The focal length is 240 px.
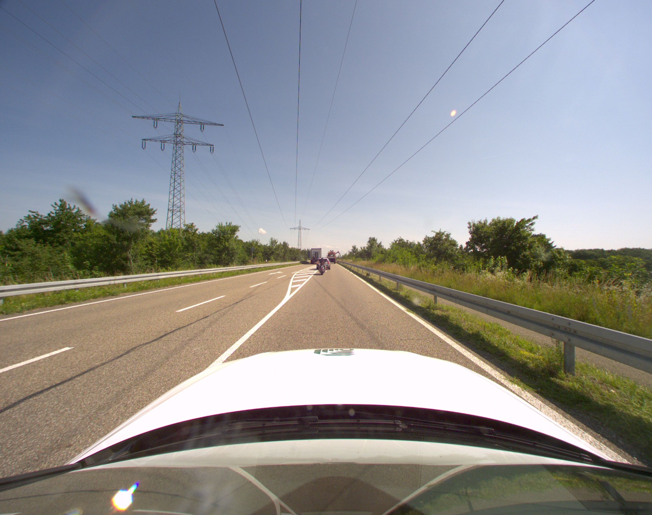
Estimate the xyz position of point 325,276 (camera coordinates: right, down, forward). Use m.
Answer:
(-0.39, 1.69, 20.67)

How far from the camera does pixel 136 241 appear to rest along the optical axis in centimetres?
1907

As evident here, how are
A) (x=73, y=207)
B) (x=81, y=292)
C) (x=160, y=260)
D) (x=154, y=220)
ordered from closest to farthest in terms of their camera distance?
(x=81, y=292) < (x=160, y=260) < (x=73, y=207) < (x=154, y=220)

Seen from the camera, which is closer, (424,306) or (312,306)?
(424,306)

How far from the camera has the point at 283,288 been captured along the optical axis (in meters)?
12.4

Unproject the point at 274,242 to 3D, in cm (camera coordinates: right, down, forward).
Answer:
(-1262, -312, 5489)

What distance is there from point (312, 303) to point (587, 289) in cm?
745

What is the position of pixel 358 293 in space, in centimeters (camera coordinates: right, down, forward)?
(121, 159, 1058)

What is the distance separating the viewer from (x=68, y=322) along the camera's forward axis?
596cm

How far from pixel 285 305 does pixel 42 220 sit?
1347 inches

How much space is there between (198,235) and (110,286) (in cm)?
1671

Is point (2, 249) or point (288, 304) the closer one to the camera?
point (288, 304)

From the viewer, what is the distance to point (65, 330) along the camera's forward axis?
5.34 metres

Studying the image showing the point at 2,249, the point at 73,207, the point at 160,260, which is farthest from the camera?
the point at 73,207

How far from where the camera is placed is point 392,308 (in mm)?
7302

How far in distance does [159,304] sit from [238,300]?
8.31 ft

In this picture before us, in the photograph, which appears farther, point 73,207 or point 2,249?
point 73,207

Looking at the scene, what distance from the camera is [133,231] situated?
18488 millimetres

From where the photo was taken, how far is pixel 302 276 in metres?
20.4

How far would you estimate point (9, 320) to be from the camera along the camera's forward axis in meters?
6.11

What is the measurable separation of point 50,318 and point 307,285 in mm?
9423

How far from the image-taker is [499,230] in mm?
20931

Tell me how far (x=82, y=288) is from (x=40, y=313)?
2.52 metres
